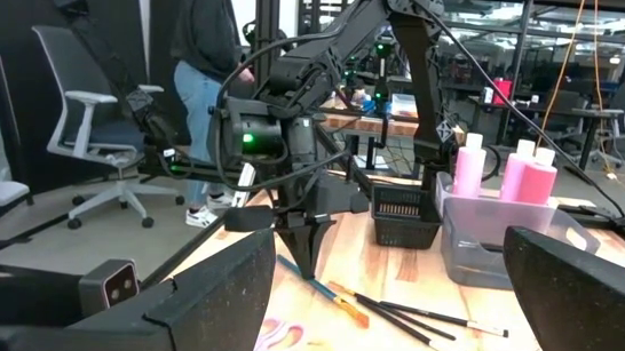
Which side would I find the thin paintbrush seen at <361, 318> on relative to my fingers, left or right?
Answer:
The thin paintbrush seen at <361, 318>? left.
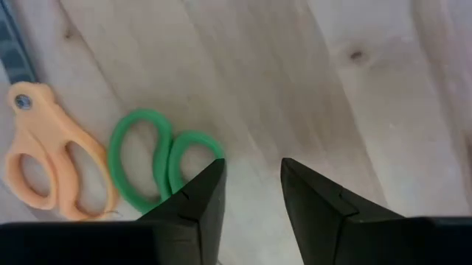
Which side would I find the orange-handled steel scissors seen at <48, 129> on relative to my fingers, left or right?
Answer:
The orange-handled steel scissors seen at <48, 129>? left.
